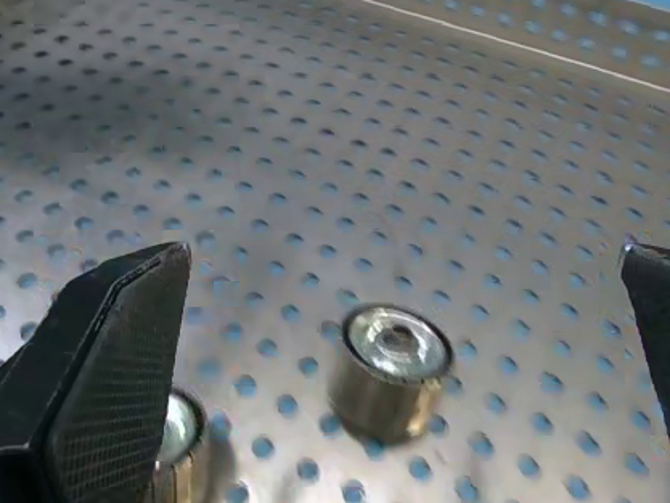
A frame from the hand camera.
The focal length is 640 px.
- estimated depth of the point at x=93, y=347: 6.9 cm
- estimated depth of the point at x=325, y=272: 23.4 cm
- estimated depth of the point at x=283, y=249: 23.9 cm
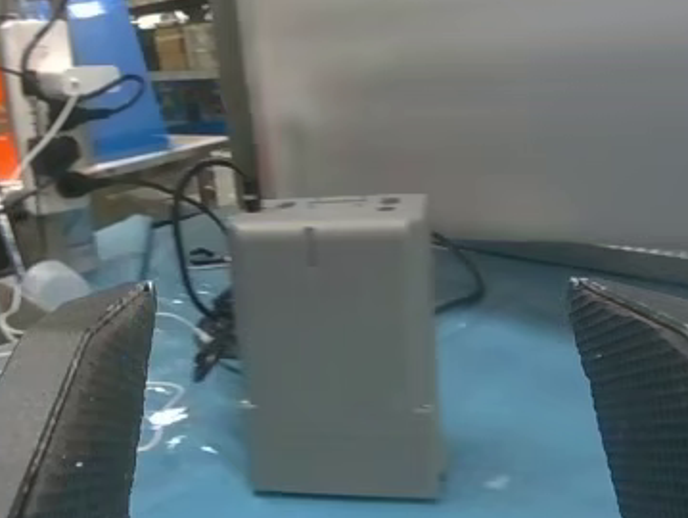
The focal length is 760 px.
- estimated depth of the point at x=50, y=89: 77.7 cm
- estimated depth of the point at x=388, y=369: 44.6 cm
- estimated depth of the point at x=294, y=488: 47.1 cm
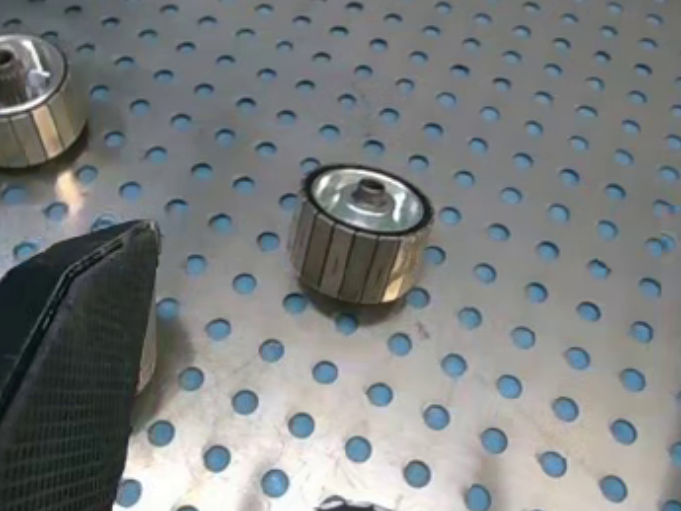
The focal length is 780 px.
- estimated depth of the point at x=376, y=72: 25.7 cm
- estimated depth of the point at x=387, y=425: 19.4 cm
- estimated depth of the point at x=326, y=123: 24.5 cm
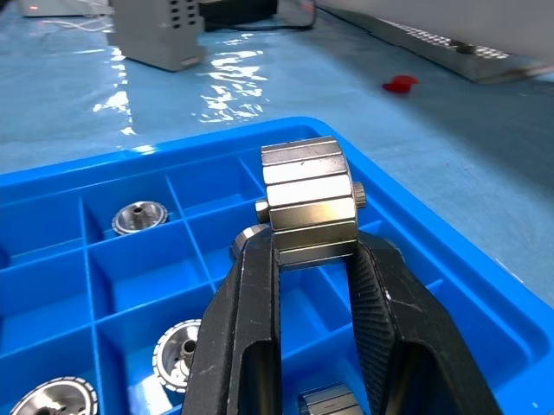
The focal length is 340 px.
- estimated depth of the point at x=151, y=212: 21.3 cm
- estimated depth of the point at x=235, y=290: 7.0 cm
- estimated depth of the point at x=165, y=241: 20.0 cm
